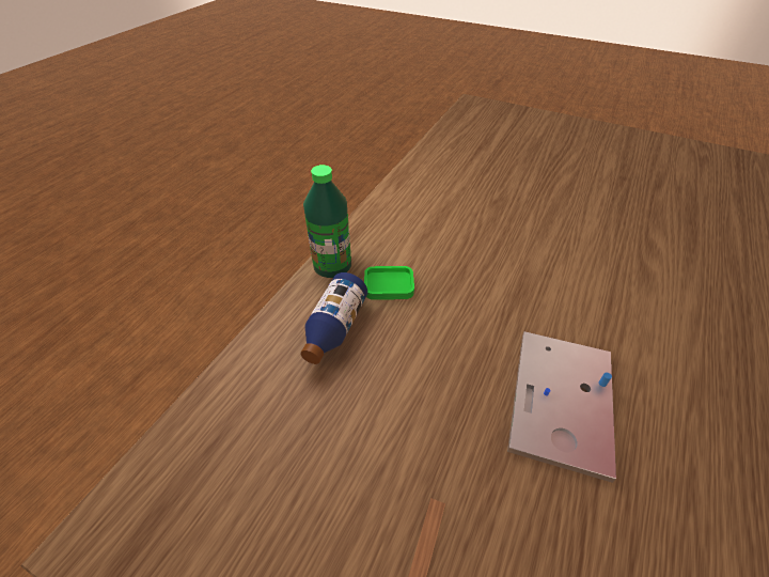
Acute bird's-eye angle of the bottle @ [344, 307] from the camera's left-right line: 71°
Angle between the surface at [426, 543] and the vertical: 90°
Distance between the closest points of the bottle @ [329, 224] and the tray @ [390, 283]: 3 centimetres
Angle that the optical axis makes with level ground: 46°
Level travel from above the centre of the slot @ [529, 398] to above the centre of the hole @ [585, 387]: 8 centimetres
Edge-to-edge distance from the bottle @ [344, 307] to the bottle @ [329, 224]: 4 centimetres
